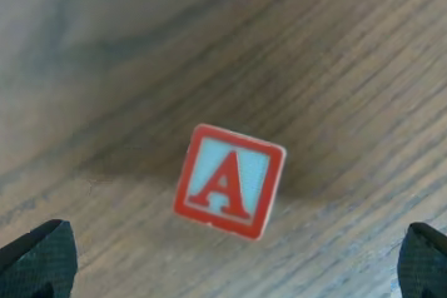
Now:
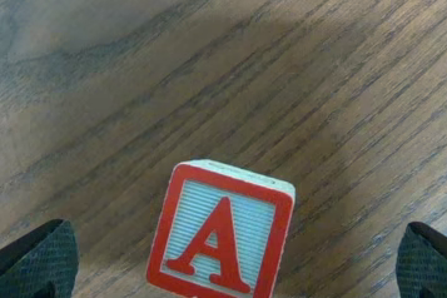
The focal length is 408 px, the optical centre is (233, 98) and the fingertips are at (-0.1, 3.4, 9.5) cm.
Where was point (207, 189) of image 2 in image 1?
[219, 145]
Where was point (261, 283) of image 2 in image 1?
[258, 212]
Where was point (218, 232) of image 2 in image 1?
[227, 176]
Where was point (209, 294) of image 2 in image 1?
[220, 220]
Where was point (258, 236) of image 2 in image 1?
[257, 179]
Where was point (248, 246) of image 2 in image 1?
[249, 186]
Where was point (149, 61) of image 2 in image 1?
[172, 51]
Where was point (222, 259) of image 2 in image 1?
[230, 195]
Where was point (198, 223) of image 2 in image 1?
[212, 169]
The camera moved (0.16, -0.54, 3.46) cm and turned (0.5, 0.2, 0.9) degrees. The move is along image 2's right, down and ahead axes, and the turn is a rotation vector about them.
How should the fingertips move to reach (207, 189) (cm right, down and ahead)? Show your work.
Match in image 1: (219, 145)
Lens distortion: small
With the camera's turn undone = (219, 145) rotated by (-0.5, -0.2, -0.9) degrees = (218, 149)
Shift in y = 149 − 189 = -40 px
Pixels from centre = 149 − 98 = 51 px
Depth = (focal length × move down − pixels from centre × move ahead) / shift = (408 × (-0.54) − 51 × 3.46) / (-40) = (-220.32 − 176.46) / (-40) = -396.78 / (-40) = 9.9 cm
Right of the camera = (x − centre x) × depth / focal length = (207 − 233) × 9.9 / 408 = -0.6 cm
Down from the camera = (y − centre y) × depth / focal length = (189 − 98) × 9.9 / 408 = 2.2 cm
From the fingertips = (right, down, depth) − fingertips = (-0.6, 2.2, 9.9) − (-0.1, 3.4, 9.5) = (-0.5, -1.2, 0.4) cm
Is that point where the fingertips would close? maybe
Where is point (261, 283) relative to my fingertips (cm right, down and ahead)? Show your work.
Match in image 1: (258, 212)
Lens distortion: small
With the camera's turn undone = (258, 212) rotated by (-0.5, -0.2, -0.9) degrees = (258, 215)
Shift in y = 215 − 283 = -68 px
Pixels from centre = 215 − 98 = 117 px
Depth = (focal length × move down − pixels from centre × move ahead) / shift = (408 × (-0.54) − 117 × 3.46) / (-68) = (-220.32 − 404.82) / (-68) = -625.14 / (-68) = 9.2 cm
Right of the camera = (x − centre x) × depth / focal length = (261 − 233) × 9.2 / 408 = 0.6 cm
Down from the camera = (y − centre y) × depth / focal length = (283 − 98) × 9.2 / 408 = 4.2 cm
From the fingertips = (right, down, depth) − fingertips = (0.6, 4.2, 9.2) − (-0.1, 3.4, 9.5) = (0.7, 0.8, -0.3) cm
Is that point where the fingertips would close? yes
